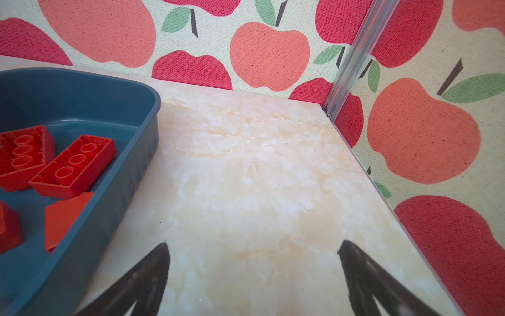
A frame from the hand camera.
The TCP must translate sideways to align with the slate-blue container located at (142,137), by 103 millimeters to the left.
As far as I can tell, the slate-blue container located at (142,137) is 163 millimeters from the camera.
For the arm to point straight at the slate-blue container located at (142,137), its up/down shift in the gripper's own frame is 25 millimeters up.
